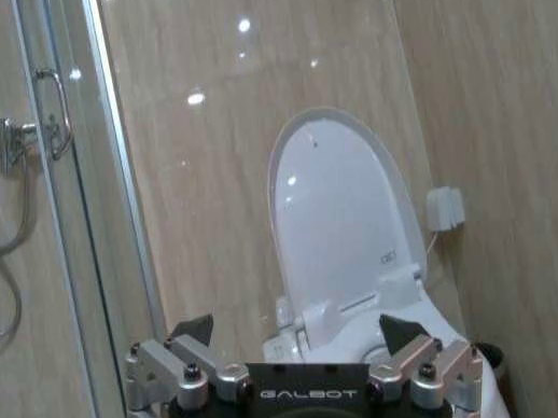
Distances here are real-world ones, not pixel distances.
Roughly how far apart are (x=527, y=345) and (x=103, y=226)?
1348 millimetres

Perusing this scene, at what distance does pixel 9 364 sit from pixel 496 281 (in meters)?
1.545

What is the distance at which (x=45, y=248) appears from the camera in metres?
1.133

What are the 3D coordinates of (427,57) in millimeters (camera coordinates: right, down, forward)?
(522, -401, 1226)

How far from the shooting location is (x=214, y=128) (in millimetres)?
1241

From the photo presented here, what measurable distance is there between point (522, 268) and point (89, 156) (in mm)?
1355

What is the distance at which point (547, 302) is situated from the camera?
0.924 meters

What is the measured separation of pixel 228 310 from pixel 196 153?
1.396ft

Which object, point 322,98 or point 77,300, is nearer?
point 77,300

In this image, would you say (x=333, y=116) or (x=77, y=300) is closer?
(x=77, y=300)

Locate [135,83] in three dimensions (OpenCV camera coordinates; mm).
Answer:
(-503, -330, 1214)

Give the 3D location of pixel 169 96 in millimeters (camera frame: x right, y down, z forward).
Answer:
(-386, -299, 1226)

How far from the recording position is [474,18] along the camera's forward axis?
990 millimetres

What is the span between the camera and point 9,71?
45.63 inches

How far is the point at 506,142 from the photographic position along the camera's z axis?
95.9 cm

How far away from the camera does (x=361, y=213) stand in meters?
1.004

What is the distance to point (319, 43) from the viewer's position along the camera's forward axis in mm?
1316

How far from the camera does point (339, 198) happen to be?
1010 millimetres

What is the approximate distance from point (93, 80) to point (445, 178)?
49.38 inches

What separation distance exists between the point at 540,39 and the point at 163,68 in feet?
3.635
